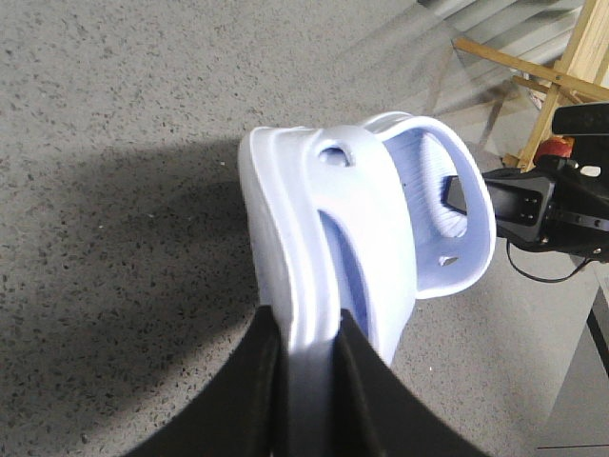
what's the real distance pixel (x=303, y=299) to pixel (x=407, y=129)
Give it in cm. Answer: 20
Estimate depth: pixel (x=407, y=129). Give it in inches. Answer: 11
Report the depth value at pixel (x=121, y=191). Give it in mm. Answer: 231
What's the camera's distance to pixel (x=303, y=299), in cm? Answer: 10
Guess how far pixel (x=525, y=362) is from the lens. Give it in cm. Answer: 62
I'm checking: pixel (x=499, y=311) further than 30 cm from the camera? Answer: yes
